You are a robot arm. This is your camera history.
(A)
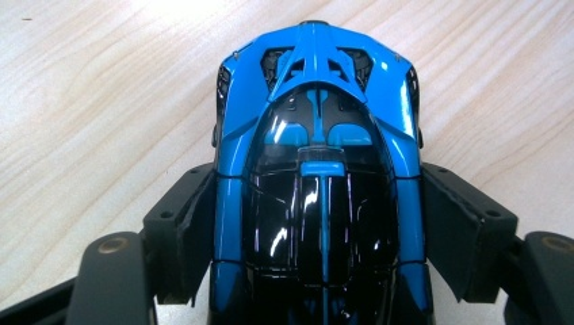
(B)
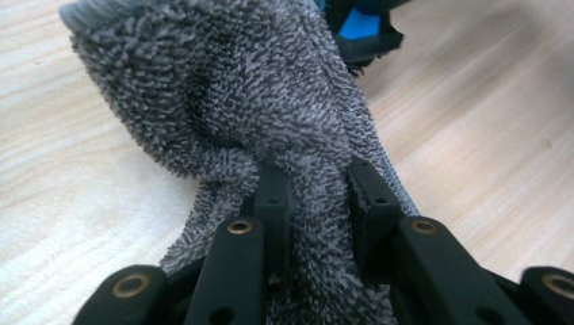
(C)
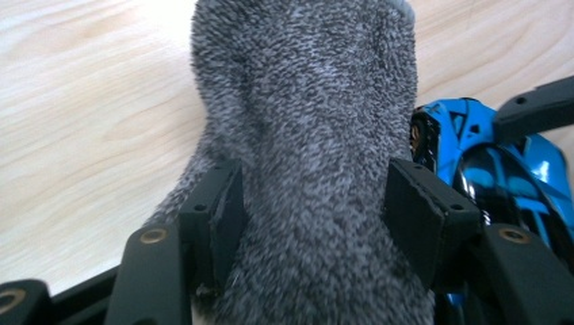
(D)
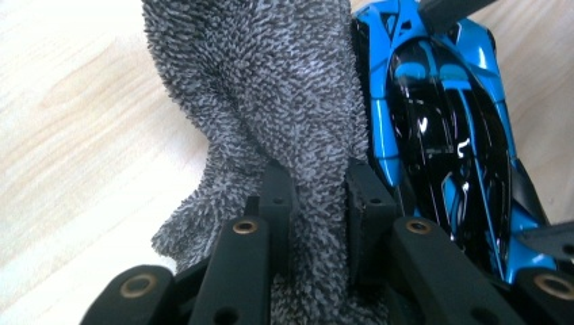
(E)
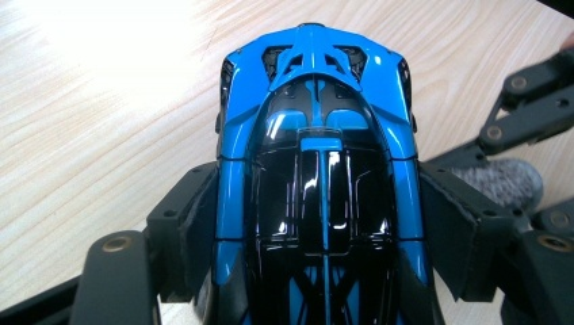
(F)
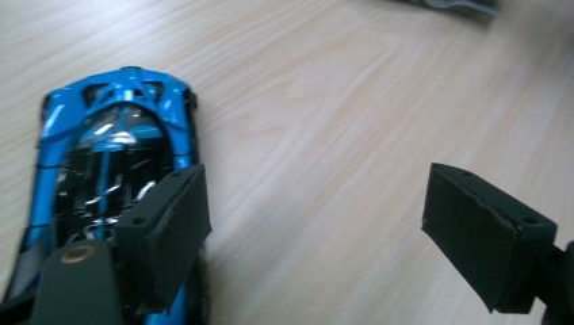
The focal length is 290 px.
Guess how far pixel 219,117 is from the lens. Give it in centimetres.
17.4
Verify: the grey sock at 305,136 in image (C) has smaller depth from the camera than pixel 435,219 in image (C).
no
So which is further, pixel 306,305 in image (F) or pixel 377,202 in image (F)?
pixel 377,202 in image (F)
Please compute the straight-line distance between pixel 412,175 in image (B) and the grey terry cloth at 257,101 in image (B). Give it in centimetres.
8.9
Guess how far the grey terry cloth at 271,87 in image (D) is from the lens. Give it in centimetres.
8.1
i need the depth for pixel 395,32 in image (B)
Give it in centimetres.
11.7
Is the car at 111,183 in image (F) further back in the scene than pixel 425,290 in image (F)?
no
